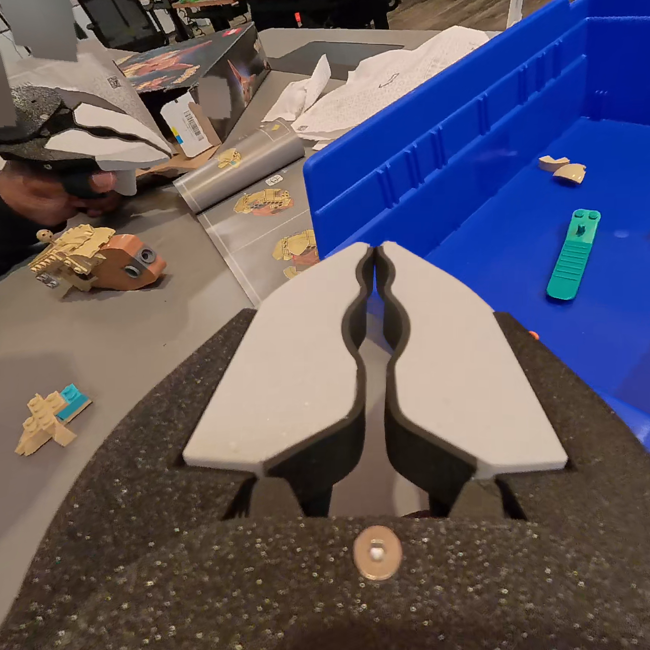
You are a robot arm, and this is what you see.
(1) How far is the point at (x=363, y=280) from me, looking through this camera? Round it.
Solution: I'd estimate 11 cm.
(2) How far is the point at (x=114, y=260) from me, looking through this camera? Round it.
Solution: I'd estimate 33 cm.
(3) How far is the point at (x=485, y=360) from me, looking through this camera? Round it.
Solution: I'd estimate 8 cm.
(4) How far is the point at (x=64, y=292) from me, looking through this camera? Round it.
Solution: I'd estimate 39 cm.
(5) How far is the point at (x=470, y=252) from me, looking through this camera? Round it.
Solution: I'd estimate 25 cm.
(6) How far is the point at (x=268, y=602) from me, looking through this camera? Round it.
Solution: I'd estimate 5 cm.
